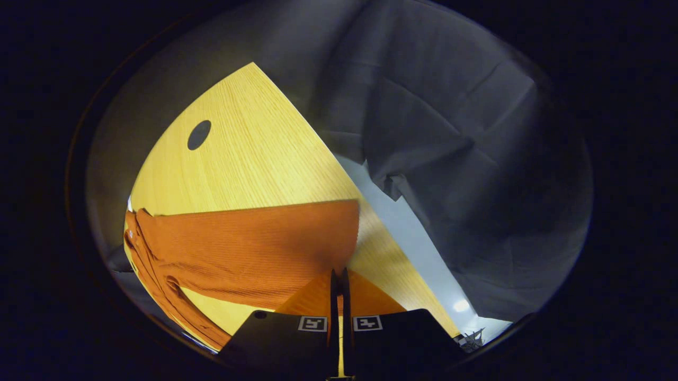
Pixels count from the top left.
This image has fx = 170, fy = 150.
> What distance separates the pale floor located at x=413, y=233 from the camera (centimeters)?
Its depth is about 80.9 centimeters.
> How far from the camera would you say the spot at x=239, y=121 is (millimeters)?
Somewhere near 177 millimeters.
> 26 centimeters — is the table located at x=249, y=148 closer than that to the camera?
yep
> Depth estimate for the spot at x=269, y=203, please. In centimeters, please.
Its depth is about 15.8 centimeters.
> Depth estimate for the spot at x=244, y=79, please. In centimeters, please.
Estimated at 19.4 centimeters.
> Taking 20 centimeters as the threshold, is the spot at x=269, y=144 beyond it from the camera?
nope
